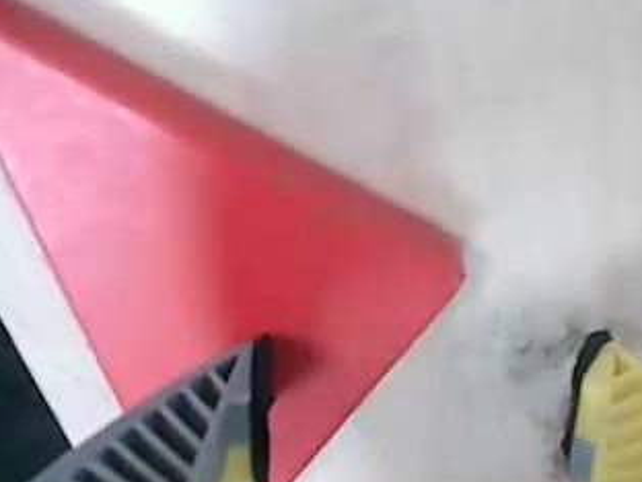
Operator: At what distance from the camera does the spot at (153, 120) appear in centimetres?
Robot: 9.8
Operator: what's the real distance the spot at (81, 349) to the spot at (317, 384)
(Unit: centimetres)
Robot: 3.0
Operator: is the spot at (118, 64) closer than 20 centimetres to the camera
Robot: yes
Operator: how far away is the spot at (324, 77) from the camera in this shot
(Unit: centimetres)
Robot: 10.0
